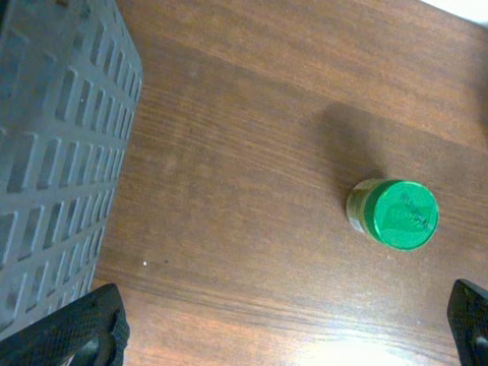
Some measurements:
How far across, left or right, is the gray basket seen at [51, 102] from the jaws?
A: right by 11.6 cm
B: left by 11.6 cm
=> B
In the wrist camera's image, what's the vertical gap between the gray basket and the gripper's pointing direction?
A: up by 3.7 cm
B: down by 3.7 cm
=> A
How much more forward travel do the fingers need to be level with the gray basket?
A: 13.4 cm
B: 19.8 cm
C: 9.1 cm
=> C
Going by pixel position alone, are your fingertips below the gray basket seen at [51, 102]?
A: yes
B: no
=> A
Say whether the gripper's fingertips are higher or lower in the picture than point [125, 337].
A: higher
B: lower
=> A
